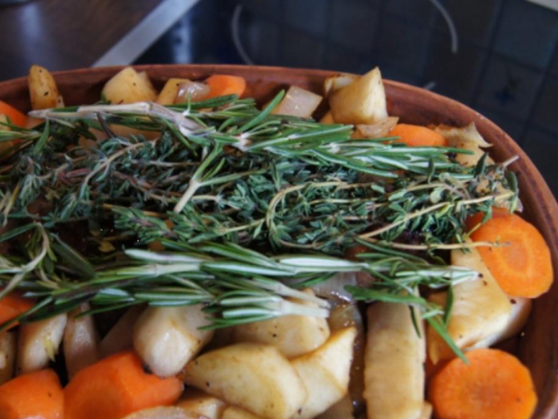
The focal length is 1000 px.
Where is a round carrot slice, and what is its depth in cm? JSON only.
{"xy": [483, 393], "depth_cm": 35.2}
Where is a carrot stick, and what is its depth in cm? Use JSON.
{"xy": [107, 404], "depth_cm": 35.5}
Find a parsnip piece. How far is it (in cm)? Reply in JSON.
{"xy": [393, 369], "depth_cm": 35.0}
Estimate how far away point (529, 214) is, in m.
0.396
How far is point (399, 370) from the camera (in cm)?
34.9
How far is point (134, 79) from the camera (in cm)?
43.5
